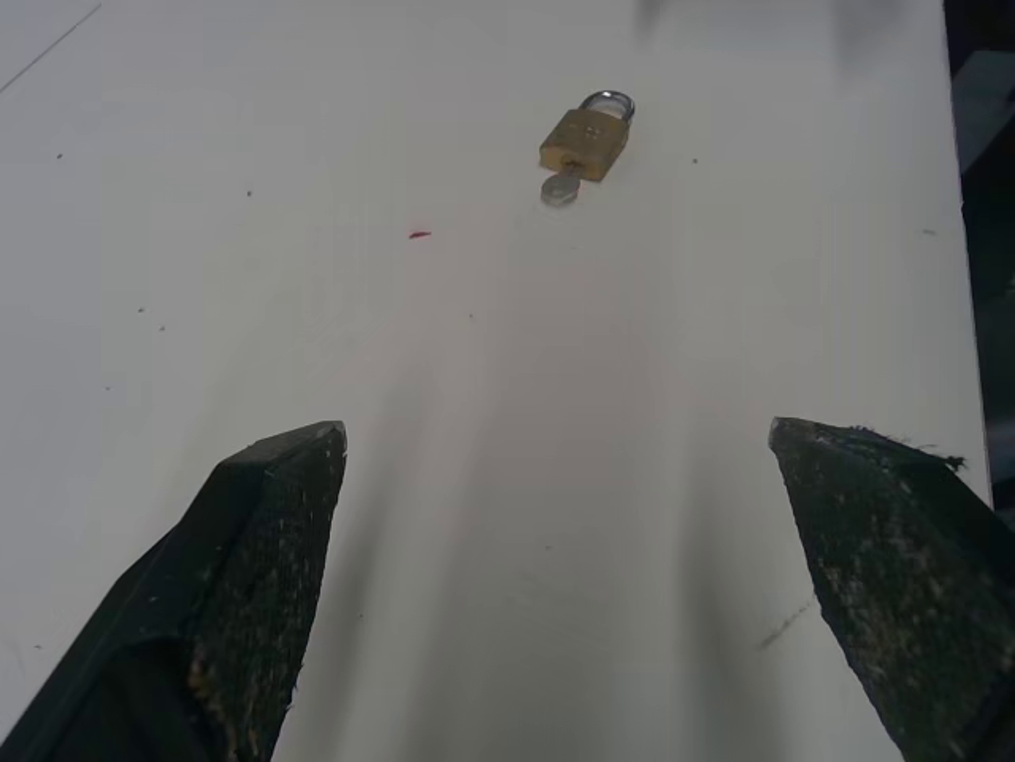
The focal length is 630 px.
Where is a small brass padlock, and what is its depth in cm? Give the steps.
Location: (582, 146)
Edge pixels: (555, 128), (612, 166)
Span in the image = sqrt((612 - 555)^2 + (166 - 128)^2) = 69 px
Physical span: about 2.4 cm
Distance = focal length * physical span / span in the image = 630 * 2.4 / 69 = 21.9 cm
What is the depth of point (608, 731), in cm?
12.7
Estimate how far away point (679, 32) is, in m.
0.254
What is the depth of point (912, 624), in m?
0.069
